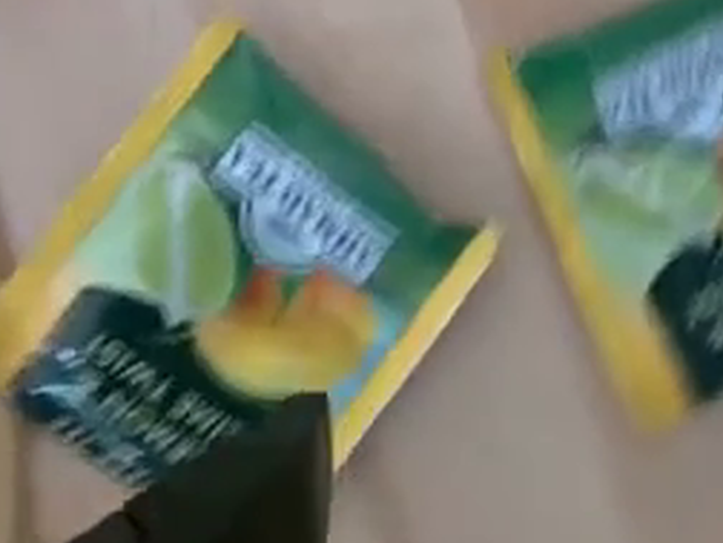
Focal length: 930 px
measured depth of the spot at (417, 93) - 168 mm.
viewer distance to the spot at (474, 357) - 173 mm.
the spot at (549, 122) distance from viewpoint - 166 mm.
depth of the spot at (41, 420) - 169 mm.
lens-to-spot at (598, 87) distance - 165 mm.
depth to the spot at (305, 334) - 167 mm.
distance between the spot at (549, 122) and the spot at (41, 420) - 104 mm.
